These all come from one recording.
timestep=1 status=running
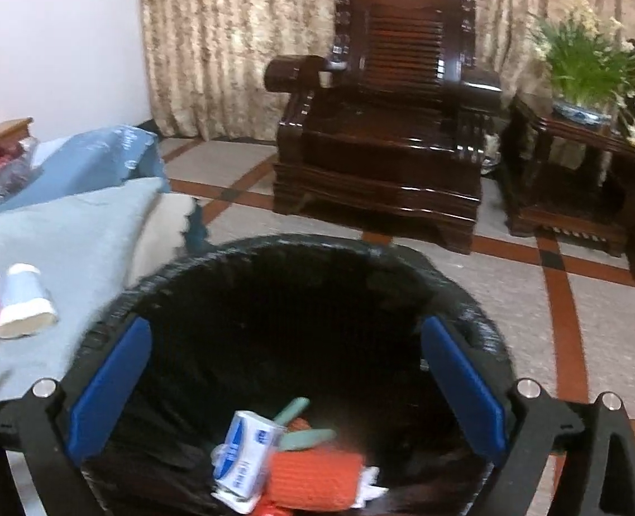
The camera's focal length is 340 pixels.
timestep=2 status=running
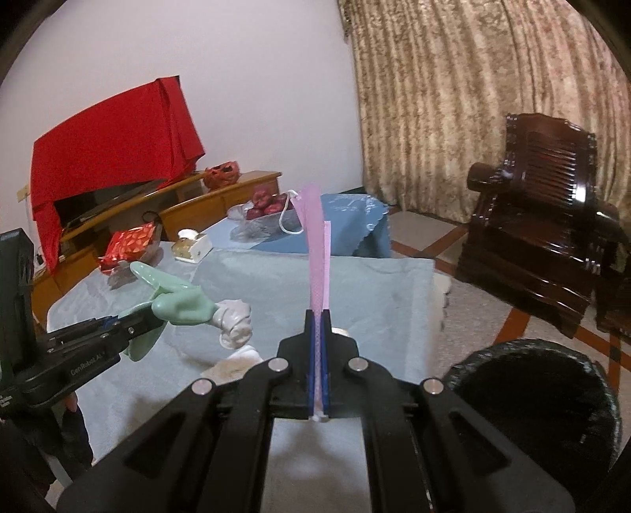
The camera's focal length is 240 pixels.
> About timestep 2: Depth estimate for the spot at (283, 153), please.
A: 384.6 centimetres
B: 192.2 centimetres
B: 192.2 centimetres
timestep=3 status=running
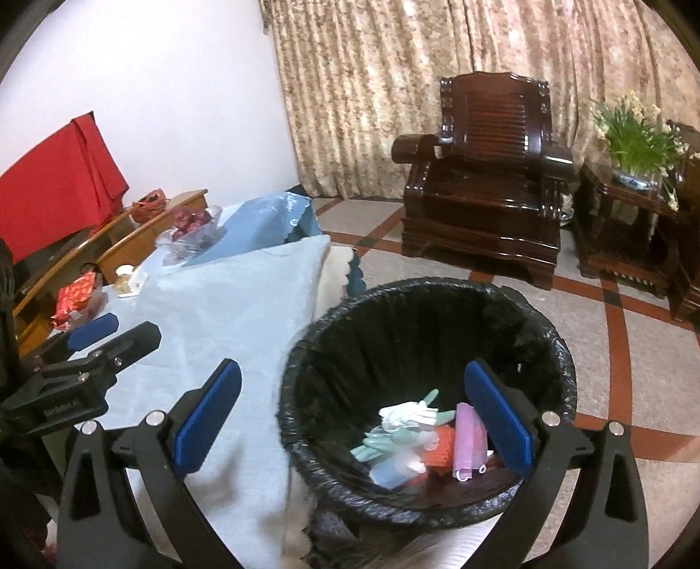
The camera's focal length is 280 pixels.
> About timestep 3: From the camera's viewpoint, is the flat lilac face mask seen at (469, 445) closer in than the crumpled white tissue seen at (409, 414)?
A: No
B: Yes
B: Yes
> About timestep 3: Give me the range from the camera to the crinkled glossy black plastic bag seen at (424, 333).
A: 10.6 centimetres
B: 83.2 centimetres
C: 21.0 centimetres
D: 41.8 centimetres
D: 41.8 centimetres
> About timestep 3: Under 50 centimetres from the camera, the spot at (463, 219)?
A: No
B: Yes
A: No
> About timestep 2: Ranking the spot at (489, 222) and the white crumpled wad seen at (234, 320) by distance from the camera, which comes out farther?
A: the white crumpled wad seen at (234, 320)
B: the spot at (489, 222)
B: the spot at (489, 222)
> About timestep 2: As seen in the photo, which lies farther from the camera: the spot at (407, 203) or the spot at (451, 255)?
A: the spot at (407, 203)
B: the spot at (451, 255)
A: the spot at (407, 203)
